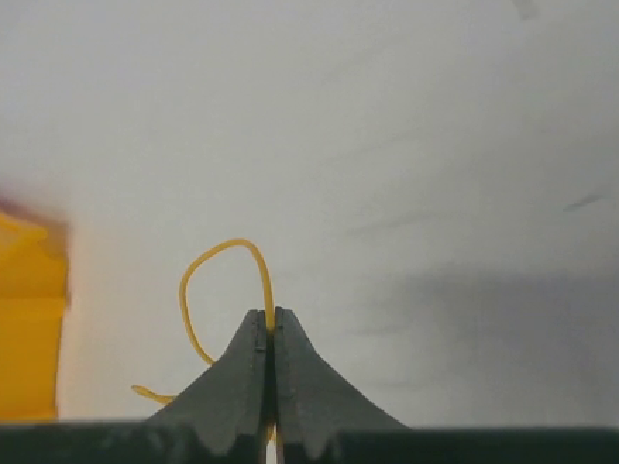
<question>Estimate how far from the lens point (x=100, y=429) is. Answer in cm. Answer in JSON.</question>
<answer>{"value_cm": 3.3}</answer>
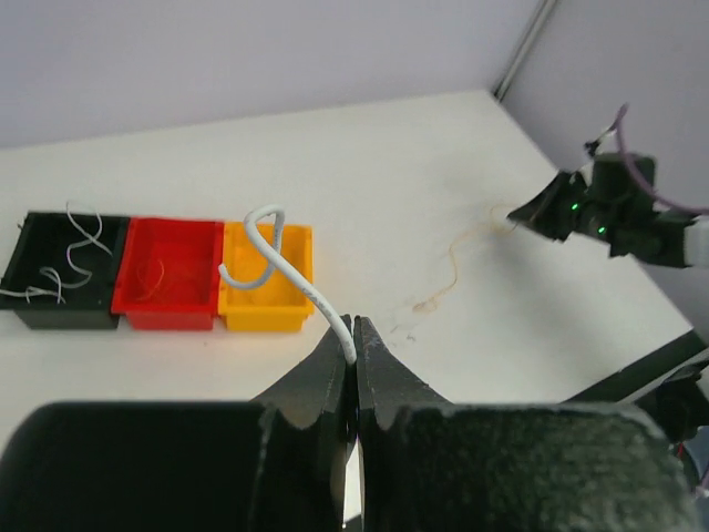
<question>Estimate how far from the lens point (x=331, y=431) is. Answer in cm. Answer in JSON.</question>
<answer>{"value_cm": 4.6}</answer>
